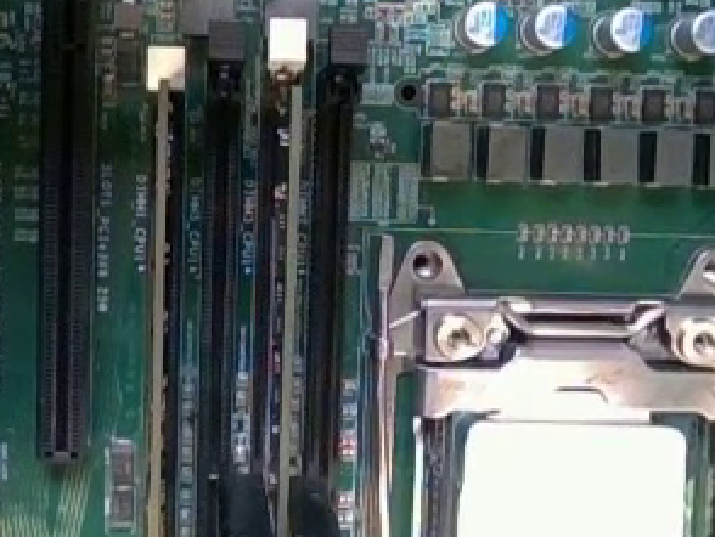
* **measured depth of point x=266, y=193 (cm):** 17.6
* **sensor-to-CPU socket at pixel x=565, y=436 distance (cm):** 18.8
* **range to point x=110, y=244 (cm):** 17.5
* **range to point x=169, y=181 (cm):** 16.5
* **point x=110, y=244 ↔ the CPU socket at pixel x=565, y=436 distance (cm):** 9.2
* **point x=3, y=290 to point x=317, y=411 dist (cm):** 6.3
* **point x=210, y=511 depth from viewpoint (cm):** 18.2
